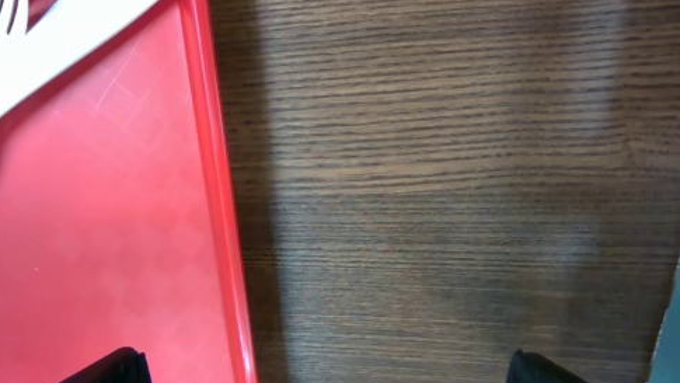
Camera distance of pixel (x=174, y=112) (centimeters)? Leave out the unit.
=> 16.4
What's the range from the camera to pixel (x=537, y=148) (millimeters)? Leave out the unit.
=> 155
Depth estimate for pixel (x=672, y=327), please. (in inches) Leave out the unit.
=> 6.5
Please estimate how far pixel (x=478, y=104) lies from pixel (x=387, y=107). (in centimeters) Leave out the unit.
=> 3.0
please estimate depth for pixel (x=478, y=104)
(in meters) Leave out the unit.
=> 0.154
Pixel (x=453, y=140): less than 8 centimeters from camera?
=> No.
